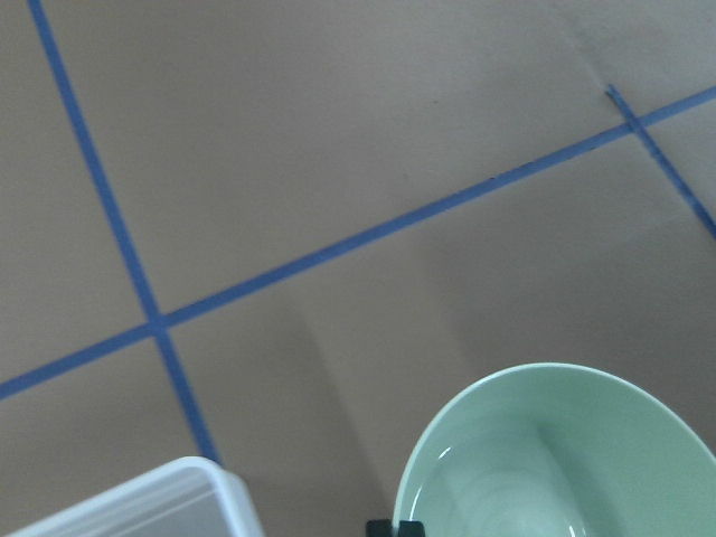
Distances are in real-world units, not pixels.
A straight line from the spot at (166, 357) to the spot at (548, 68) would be 375 mm long.
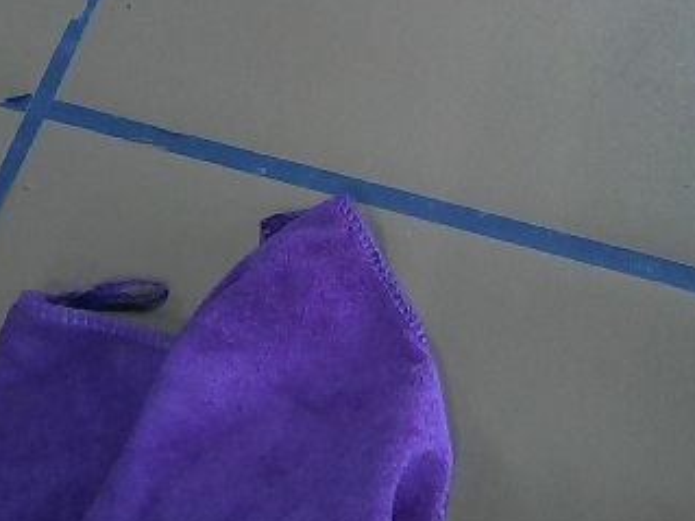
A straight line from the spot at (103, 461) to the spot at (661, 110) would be 264 mm long.
